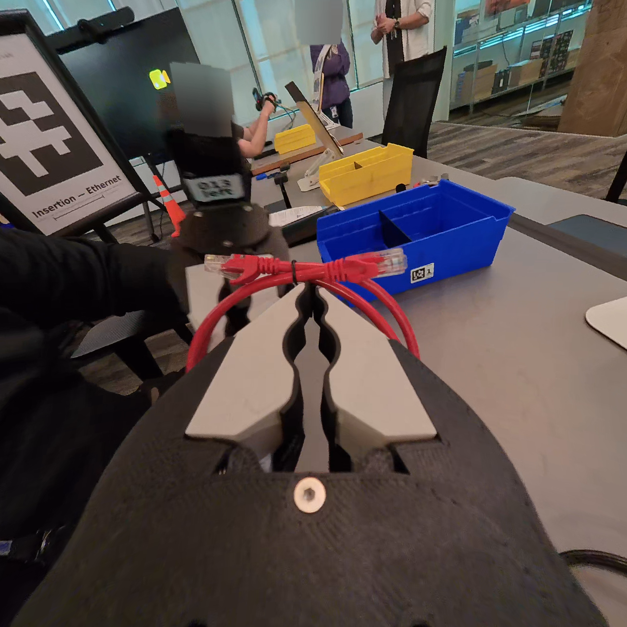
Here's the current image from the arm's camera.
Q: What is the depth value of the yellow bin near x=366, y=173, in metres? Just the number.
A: 0.851
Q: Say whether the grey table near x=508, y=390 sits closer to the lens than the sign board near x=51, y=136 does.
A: Yes
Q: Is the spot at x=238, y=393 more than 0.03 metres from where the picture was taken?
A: Yes
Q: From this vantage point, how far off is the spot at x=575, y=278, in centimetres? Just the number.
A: 40.0
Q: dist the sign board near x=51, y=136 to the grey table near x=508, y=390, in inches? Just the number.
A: 33.4
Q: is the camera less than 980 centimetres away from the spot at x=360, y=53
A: Yes
